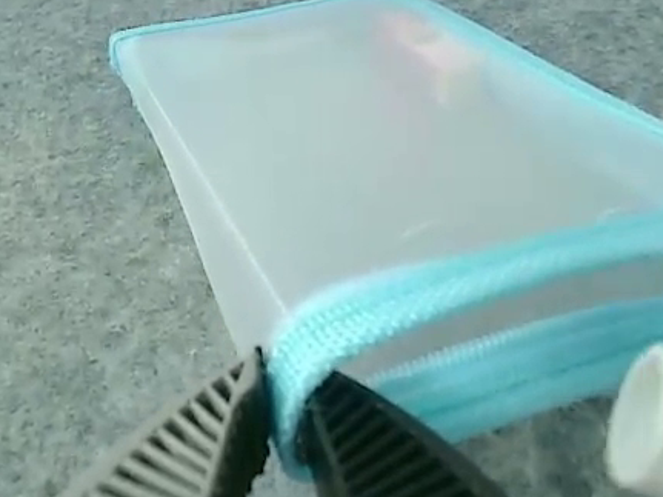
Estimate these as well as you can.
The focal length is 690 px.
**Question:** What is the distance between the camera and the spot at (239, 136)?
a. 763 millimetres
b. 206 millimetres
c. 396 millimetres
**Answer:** b. 206 millimetres

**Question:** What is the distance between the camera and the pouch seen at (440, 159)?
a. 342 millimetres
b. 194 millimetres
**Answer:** b. 194 millimetres

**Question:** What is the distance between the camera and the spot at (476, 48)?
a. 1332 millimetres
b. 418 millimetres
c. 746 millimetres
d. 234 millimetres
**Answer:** d. 234 millimetres

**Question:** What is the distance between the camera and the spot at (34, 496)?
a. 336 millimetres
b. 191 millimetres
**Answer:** b. 191 millimetres

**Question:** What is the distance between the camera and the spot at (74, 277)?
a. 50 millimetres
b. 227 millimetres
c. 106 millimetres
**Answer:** b. 227 millimetres

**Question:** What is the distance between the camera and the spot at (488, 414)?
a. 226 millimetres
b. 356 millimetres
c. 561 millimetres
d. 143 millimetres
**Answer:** d. 143 millimetres

